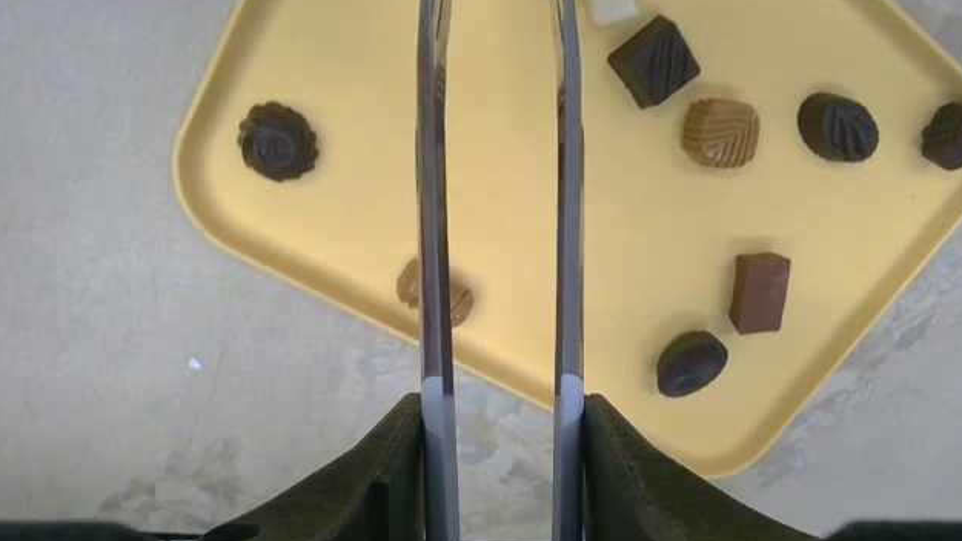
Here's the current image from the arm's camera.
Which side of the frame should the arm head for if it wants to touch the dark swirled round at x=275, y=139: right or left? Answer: left
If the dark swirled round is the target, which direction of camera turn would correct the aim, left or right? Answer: left
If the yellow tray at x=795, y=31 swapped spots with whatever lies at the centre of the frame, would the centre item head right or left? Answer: right
